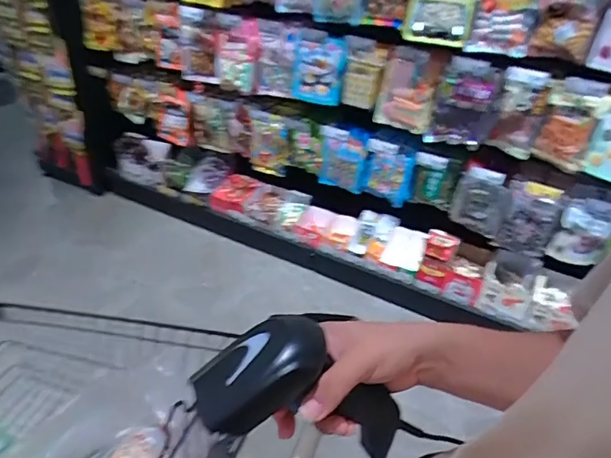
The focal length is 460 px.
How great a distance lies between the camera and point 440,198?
1778 millimetres

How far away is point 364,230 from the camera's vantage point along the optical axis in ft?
6.573

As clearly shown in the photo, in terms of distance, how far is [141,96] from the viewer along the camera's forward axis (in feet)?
6.963

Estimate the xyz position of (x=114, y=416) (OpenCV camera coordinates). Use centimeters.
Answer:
(-39.6, 38.8, 96.1)

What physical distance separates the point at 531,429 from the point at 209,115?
1923mm

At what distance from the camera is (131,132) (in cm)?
223.1

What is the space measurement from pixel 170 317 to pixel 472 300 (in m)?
1.259

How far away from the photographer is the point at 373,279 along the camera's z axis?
192.8 cm

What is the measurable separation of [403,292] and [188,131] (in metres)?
1.191

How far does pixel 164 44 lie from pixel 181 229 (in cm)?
82.3

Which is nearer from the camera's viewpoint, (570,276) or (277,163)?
(570,276)

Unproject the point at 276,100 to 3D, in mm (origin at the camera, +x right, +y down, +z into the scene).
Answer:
(-117, -517, 1869)

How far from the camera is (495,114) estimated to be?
4.889 feet

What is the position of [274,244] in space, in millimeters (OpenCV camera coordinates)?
(-137, 69, 2068)

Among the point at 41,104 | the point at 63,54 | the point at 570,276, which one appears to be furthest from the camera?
the point at 41,104

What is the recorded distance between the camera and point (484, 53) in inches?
54.09

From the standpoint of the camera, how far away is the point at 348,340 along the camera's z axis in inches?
13.79

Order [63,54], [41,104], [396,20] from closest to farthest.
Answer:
[396,20]
[63,54]
[41,104]

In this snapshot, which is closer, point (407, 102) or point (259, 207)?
point (407, 102)

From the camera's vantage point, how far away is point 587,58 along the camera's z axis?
1.253 m

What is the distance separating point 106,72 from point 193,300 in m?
1.104

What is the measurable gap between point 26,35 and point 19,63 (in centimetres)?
24.3

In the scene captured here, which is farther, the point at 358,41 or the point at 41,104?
the point at 41,104
